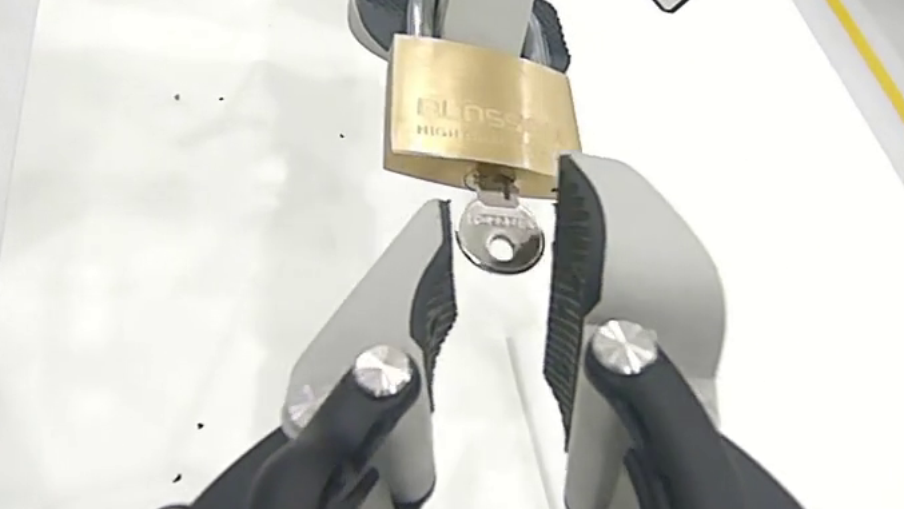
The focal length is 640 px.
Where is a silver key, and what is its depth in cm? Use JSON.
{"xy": [498, 233], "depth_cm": 14.6}
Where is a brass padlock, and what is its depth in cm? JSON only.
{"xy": [478, 126], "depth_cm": 14.6}
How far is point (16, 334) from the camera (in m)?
0.255
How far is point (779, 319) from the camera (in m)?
0.382
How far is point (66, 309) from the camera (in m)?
0.267
